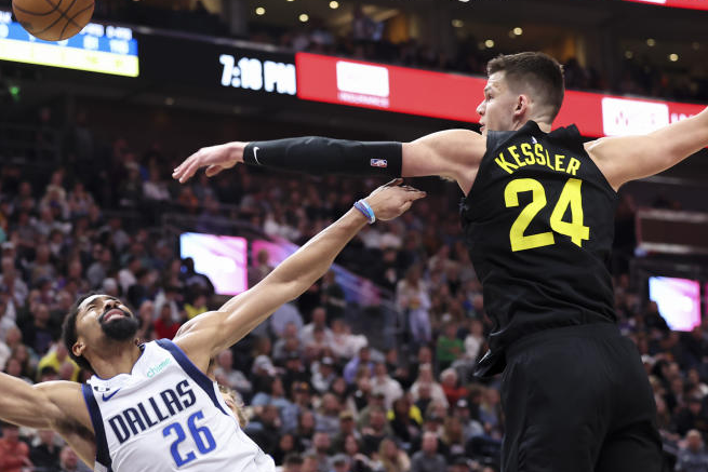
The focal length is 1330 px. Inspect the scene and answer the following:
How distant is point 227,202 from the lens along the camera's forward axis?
24914mm

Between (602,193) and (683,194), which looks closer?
(602,193)

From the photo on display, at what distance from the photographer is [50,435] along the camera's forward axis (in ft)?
47.9

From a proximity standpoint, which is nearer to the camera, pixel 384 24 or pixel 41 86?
pixel 41 86

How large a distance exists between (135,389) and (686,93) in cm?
2841

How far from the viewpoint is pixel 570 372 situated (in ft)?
15.9

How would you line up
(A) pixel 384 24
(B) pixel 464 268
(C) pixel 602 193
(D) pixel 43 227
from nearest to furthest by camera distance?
(C) pixel 602 193, (D) pixel 43 227, (B) pixel 464 268, (A) pixel 384 24

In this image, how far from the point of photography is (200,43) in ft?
81.9

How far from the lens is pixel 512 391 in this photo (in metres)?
4.96

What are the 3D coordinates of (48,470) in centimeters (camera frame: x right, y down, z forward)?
(-322, 247, 1397)

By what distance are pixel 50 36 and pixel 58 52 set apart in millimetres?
14261

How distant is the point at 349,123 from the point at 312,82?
16.3 feet

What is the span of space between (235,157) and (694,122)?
6.13ft

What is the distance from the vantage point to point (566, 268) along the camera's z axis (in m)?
5.04

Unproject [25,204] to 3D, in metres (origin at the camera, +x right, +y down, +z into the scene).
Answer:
(-4.98, -0.47, 20.17)

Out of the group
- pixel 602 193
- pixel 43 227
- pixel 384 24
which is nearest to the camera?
pixel 602 193

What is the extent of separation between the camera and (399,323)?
73.4 feet

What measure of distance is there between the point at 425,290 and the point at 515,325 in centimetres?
1781

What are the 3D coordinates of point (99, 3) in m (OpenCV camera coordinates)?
(-4.71, -4.31, 24.82)

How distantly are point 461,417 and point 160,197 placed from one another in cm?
796

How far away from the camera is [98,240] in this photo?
20.3 m

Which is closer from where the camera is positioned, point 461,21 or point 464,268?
point 464,268

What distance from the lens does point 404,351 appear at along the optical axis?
71.1 ft
